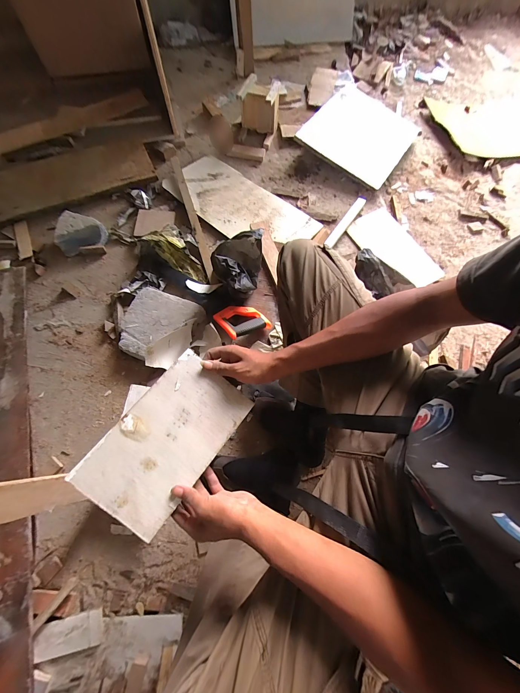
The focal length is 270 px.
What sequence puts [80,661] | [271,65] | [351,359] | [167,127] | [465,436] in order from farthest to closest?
[271,65] → [167,127] → [80,661] → [351,359] → [465,436]

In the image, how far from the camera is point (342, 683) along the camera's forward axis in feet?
0.95

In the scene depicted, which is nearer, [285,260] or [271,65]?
[285,260]

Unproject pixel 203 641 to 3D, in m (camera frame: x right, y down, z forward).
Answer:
(-0.077, 0.401, 0.365)

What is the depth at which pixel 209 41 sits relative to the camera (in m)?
1.30

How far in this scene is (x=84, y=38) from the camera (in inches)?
43.31

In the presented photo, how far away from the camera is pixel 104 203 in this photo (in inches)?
37.96

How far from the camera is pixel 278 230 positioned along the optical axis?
943mm

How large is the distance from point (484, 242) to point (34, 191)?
1.64 m

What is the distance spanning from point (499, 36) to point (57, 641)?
10.447 feet

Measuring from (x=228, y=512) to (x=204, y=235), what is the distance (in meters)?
0.83

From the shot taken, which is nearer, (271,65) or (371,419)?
(371,419)

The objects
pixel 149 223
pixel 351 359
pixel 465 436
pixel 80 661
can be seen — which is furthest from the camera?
pixel 149 223

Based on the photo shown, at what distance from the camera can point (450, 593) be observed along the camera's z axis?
10.46 inches

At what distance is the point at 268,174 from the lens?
1.05 m

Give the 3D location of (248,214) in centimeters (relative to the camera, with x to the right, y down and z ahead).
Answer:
(-4.2, -46.8, 94.9)

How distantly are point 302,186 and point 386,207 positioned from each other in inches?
12.87

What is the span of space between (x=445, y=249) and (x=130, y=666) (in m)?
1.46

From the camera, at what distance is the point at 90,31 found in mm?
1072

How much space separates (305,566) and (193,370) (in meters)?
0.31

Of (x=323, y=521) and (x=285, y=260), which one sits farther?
(x=285, y=260)

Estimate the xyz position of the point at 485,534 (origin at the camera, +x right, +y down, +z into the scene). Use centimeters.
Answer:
(17.3, 14.4, 20.6)

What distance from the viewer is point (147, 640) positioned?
0.56 m
